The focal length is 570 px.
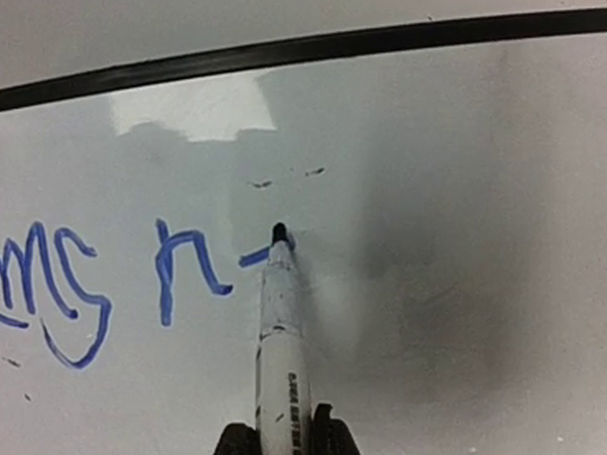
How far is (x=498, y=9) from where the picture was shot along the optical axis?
431 mm

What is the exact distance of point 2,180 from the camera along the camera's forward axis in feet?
0.461

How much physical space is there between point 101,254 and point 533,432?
142 mm

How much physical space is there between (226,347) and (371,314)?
43 mm

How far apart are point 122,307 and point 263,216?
4.9 centimetres

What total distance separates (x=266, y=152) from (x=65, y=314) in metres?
0.077

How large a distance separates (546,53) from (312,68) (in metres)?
0.058

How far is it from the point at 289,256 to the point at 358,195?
2.3 cm

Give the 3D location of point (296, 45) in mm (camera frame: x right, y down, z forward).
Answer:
(-2, -42, 128)

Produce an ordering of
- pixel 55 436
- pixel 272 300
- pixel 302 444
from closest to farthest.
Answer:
pixel 302 444 → pixel 272 300 → pixel 55 436

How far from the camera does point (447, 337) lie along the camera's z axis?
15.6 centimetres

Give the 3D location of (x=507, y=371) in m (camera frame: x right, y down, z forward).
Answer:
(0.060, 0.044, 0.159)

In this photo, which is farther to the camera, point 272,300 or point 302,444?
point 272,300

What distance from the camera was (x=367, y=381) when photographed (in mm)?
161

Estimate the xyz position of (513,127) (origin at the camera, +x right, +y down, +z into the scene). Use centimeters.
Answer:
(5.2, -2.4, 13.3)

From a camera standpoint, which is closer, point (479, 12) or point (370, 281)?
point (370, 281)

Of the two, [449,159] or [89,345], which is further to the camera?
[89,345]

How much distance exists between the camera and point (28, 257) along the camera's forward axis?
0.489 ft

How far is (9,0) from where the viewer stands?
54.5 cm

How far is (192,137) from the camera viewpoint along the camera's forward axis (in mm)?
138

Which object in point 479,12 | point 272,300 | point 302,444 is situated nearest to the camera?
point 302,444

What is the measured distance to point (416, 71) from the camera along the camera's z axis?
129 millimetres

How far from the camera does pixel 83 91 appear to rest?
132 mm
